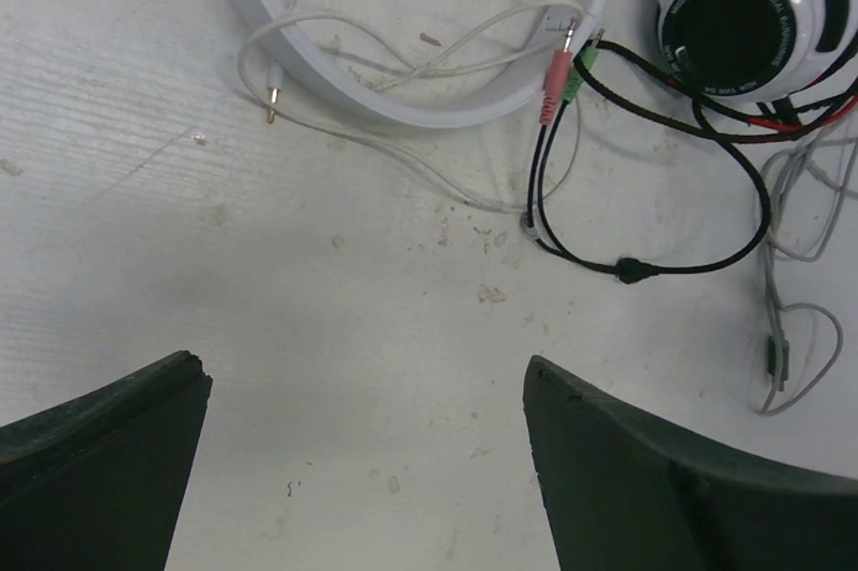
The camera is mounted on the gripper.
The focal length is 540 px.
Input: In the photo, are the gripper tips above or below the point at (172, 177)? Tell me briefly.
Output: The gripper tips appear below the point at (172, 177) in the photo.
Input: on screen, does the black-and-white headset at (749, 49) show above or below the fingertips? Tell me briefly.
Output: The black-and-white headset at (749, 49) appears above the fingertips in the frame.
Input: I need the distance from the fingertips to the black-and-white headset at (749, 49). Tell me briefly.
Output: Something like 28.1 cm.
